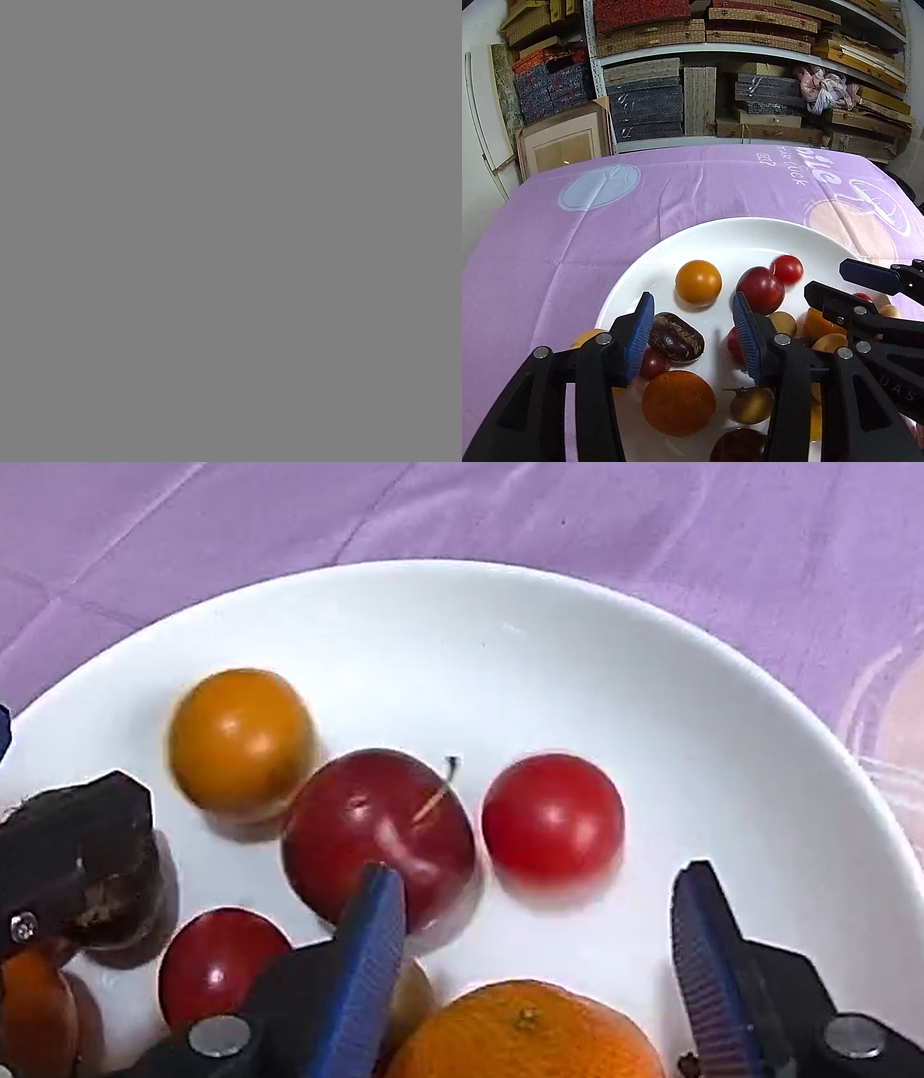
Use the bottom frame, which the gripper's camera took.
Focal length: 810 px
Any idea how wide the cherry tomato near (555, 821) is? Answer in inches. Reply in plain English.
The span of the cherry tomato near (555, 821) from edge to edge is 1.2 inches.
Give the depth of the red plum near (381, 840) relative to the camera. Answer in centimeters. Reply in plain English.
The red plum near (381, 840) is at a depth of 15.6 centimeters.
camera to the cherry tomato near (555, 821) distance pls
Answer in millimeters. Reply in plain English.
The camera is separated from the cherry tomato near (555, 821) by 165 millimeters.
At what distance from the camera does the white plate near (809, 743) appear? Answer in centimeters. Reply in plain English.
From where the picture was taken, the white plate near (809, 743) is about 16.2 centimeters away.
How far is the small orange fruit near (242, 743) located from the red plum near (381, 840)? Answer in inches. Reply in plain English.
The segment joining the small orange fruit near (242, 743) and the red plum near (381, 840) has a length of 2.1 inches.
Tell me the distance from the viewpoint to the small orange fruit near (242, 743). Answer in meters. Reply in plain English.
The estimated depth of the small orange fruit near (242, 743) from the camera is 0.186 meters.
